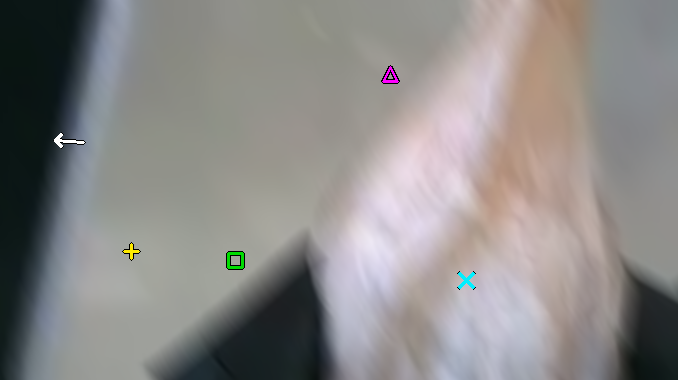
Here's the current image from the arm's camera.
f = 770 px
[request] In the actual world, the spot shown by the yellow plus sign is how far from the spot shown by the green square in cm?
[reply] 2.4
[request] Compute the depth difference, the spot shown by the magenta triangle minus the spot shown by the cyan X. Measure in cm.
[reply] 10.5
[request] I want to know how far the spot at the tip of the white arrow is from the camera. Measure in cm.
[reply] 16.6
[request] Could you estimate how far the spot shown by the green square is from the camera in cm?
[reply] 18.2
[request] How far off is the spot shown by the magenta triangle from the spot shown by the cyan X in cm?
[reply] 11.1
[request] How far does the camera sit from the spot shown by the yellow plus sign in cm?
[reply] 17.2
